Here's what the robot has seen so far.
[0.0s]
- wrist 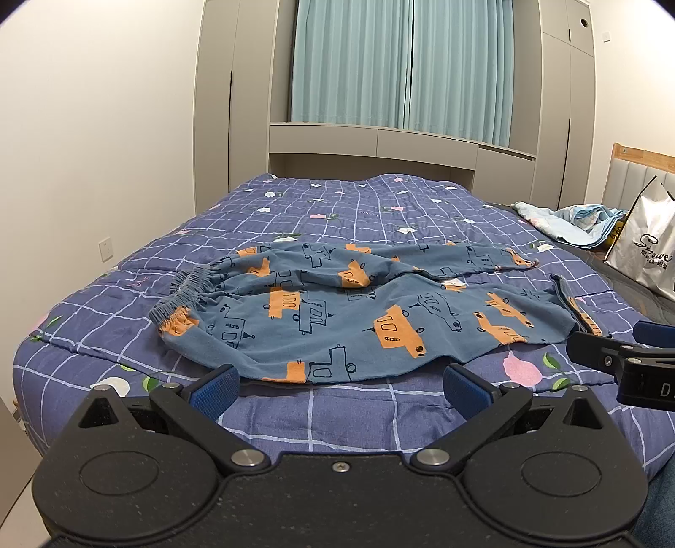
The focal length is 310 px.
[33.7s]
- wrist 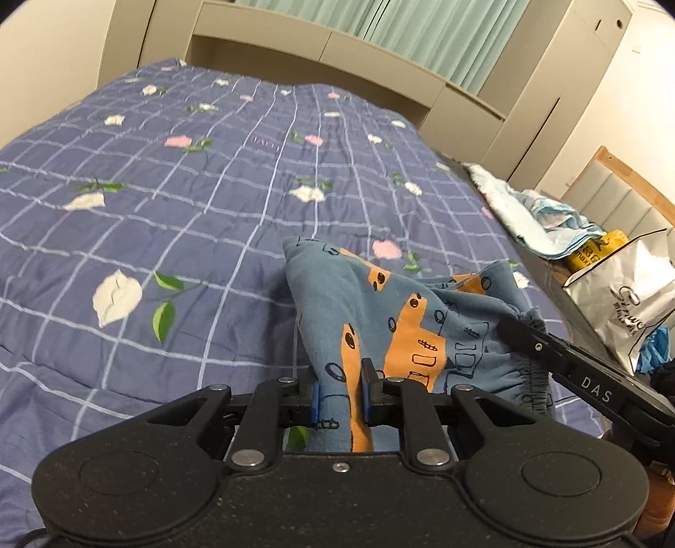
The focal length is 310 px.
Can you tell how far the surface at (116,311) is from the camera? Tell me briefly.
Somewhere near 193 millimeters.
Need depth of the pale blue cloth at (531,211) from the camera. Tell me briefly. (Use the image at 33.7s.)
About 983 millimeters from the camera.
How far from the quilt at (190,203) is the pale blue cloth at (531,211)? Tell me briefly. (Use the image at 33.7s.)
Approximately 1108 millimeters.
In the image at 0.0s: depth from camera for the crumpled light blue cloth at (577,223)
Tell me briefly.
1087 millimeters.
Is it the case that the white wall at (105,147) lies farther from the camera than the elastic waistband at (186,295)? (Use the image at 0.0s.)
yes
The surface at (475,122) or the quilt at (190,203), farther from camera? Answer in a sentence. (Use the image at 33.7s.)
The surface at (475,122) is farther.
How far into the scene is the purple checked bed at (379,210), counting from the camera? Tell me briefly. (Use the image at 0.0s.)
Close to 928 millimeters.
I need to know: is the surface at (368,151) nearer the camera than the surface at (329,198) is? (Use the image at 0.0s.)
no
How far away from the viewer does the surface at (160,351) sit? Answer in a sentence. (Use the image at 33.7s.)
I'd estimate 193 millimeters.
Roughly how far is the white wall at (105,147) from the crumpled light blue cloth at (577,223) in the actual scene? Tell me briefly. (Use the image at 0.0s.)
Roughly 2182 millimeters in a straight line.
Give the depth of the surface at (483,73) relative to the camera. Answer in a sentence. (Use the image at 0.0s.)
It's 1916 millimeters away.
